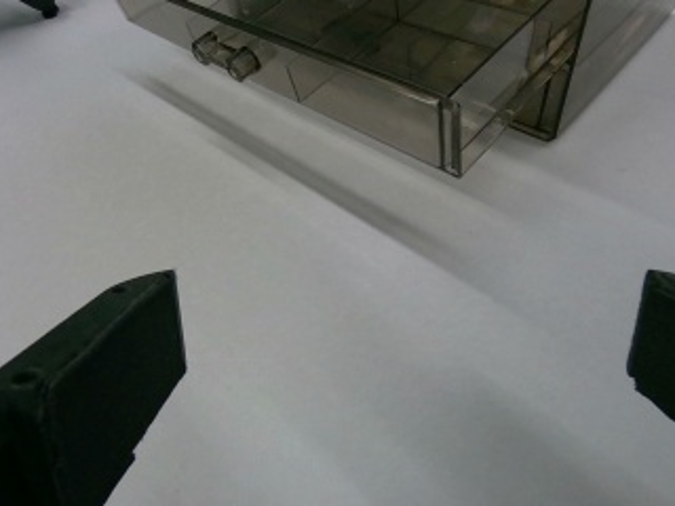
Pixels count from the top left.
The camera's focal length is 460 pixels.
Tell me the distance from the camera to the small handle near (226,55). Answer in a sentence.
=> That's 19.2 centimetres.
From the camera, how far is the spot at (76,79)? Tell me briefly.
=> Around 30.4 centimetres.
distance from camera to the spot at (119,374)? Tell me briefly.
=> Maybe 7.1 centimetres.
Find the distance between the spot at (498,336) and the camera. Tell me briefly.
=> Estimated at 14.6 centimetres.
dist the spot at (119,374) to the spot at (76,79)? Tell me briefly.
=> 30.0 centimetres or so.
